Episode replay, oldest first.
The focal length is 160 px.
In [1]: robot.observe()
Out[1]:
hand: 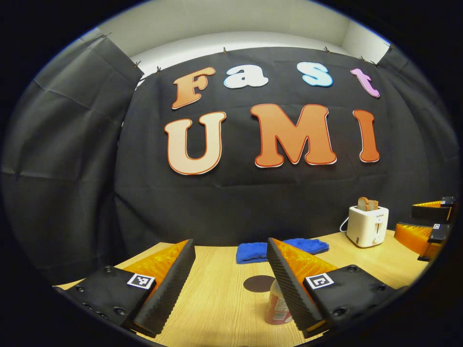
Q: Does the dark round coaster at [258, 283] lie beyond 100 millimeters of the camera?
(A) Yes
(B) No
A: A
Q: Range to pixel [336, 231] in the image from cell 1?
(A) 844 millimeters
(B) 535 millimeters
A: B
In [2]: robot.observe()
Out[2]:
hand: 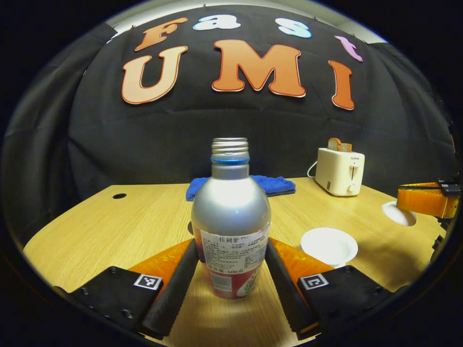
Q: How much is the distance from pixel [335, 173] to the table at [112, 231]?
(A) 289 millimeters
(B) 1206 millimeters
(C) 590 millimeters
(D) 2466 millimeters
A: C
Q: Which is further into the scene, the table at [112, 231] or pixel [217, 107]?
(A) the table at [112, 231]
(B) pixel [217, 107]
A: B
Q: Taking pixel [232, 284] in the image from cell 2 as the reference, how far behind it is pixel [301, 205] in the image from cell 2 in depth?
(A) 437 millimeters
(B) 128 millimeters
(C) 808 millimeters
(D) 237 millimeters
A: D
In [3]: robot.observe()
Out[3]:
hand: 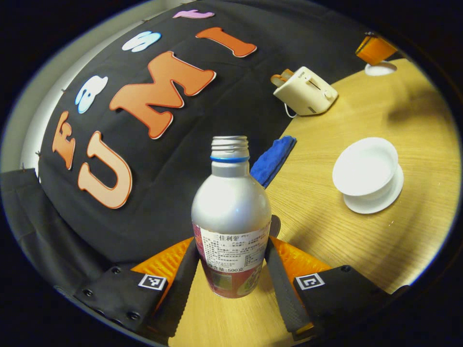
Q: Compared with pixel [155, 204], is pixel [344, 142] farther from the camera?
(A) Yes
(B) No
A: B
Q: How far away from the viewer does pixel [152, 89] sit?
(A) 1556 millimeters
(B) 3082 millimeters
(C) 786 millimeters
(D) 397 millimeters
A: D
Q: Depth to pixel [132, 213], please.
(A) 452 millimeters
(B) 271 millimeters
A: A
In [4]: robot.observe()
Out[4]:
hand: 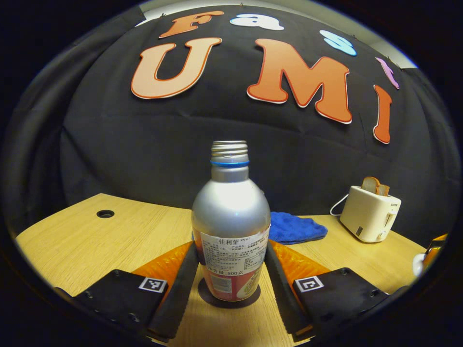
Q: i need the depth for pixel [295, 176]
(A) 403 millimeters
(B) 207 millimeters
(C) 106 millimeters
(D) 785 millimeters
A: A
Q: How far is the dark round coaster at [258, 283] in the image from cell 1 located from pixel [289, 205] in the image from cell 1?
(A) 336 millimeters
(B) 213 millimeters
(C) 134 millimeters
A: A
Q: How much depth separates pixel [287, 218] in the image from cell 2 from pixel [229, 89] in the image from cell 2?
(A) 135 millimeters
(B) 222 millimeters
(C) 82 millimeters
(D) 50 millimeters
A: A
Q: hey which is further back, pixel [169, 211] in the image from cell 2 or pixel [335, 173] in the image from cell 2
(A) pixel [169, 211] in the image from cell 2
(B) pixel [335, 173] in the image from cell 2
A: B
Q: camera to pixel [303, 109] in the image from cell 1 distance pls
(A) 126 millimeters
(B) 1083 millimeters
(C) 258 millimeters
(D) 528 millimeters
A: D
